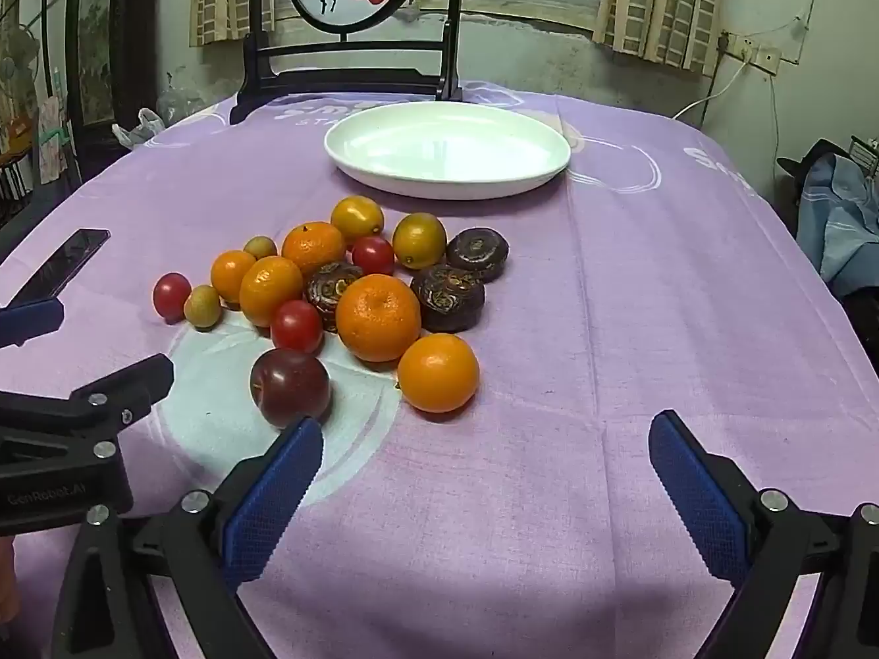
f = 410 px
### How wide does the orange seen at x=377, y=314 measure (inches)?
It measures about 1.7 in.

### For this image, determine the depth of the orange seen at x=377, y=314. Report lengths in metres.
Looks like 0.196 m.

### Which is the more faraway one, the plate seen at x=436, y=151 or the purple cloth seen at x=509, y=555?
Farther: the plate

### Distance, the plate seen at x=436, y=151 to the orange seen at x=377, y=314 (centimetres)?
That's roughly 28.9 cm.

